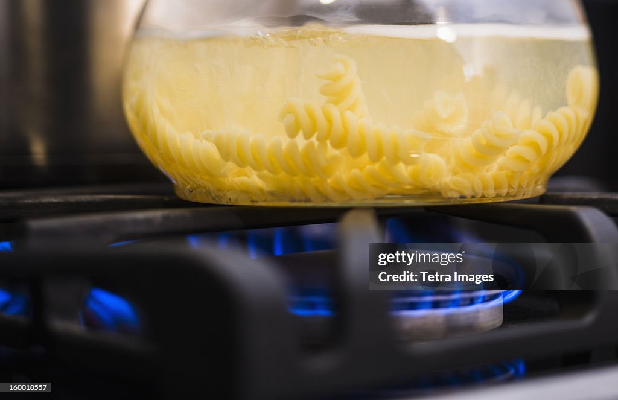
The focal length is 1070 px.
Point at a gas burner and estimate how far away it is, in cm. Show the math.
Position in the image: (412, 314)
Edges: (293, 314), (518, 295)
Size in the image = √((518 - 293)² + (314 - 295)²) = 226 px
True size ≈ 7.6 cm
Depth = focal length · true size / size in the image = 1070 · 7.6 / 226 = 36.0 cm
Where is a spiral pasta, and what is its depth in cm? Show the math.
Position in the image: (352, 133)
Edges: (282, 113), (421, 151)
Size in the image = √((421 - 282)² + (151 - 113)²) = 144 px
True size ≈ 5.0 cm
Depth = focal length · true size / size in the image = 1070 · 5.0 / 144 = 37.2 cm
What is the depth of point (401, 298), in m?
0.357
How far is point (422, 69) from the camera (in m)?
0.381
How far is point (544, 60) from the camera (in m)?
0.412
